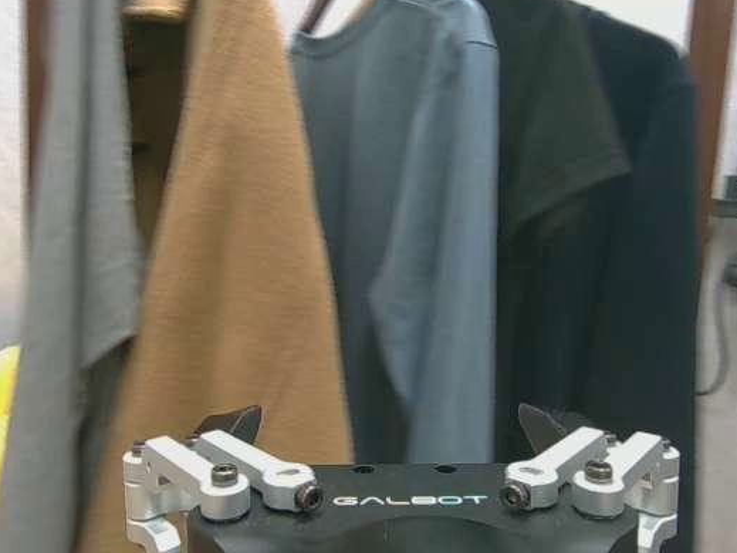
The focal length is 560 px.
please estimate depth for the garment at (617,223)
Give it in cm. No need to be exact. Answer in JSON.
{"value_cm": 54}
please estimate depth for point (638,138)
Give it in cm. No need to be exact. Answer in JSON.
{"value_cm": 54}
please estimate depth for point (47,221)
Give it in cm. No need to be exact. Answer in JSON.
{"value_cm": 36}
